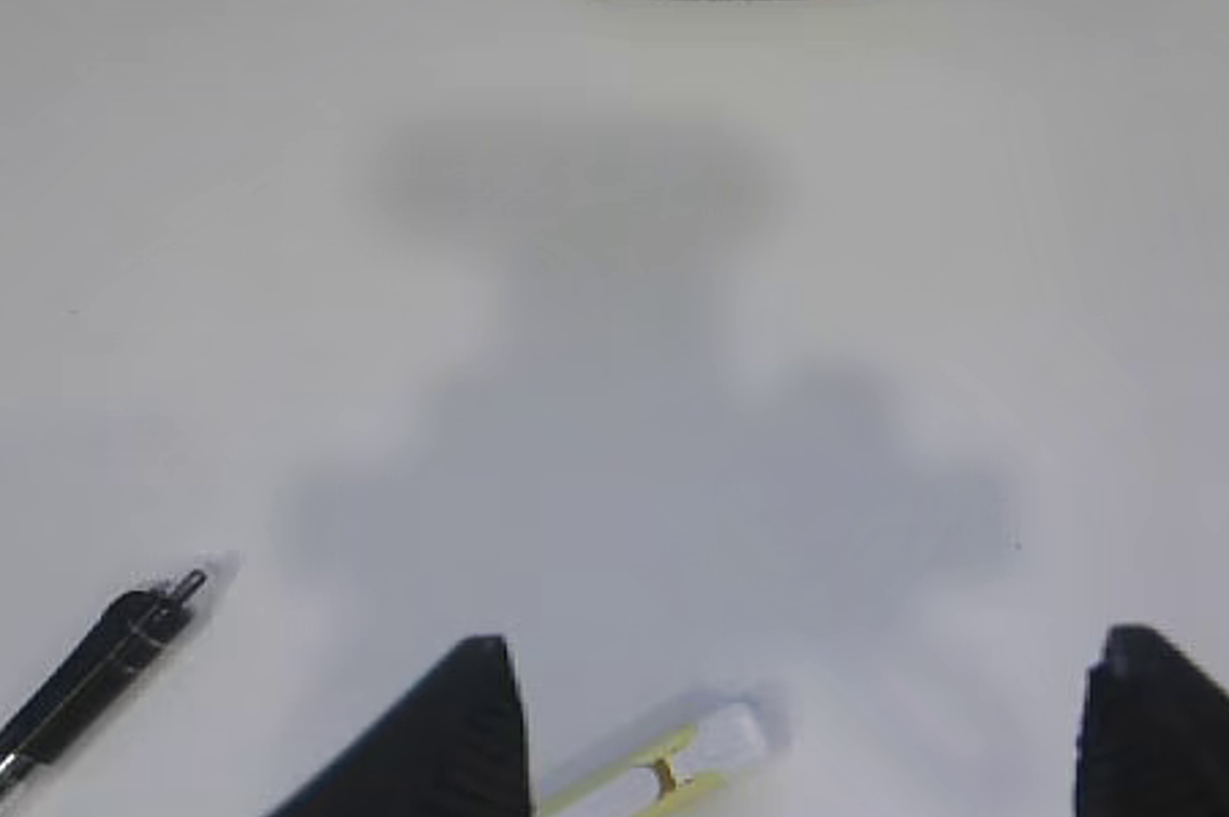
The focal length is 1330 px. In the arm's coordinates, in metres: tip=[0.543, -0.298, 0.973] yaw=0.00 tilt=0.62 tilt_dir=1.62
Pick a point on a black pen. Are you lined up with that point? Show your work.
Black pen: pixel (140, 625)
Where the gripper would land if it went straight down: (811, 653)
Offset right in the image ≈ -0.150 m
Offset up in the image ≈ 0.009 m
Image right, in the arm's axes = (cos(yaw), sin(yaw)) = (cos(0.00), sin(0.00)) = (1.000, 0.000)
Image up, in the arm's axes = (-sin(yaw), cos(yaw)) = (0.000, 1.000)
Move = offset right × image right + offset up × image up = -0.150 × (1.000, 0.000) + 0.009 × (0.000, 1.000) = (-0.150, 0.009) m
Goal = tip + move = (0.543, -0.298) + (-0.150, 0.009) = (0.393, -0.289) m
Distance to move = √((-0.150)² + 0.009²) = 0.150 m
Lined up (within 0.02 m)? 0.150 ≥ 0.02, so no
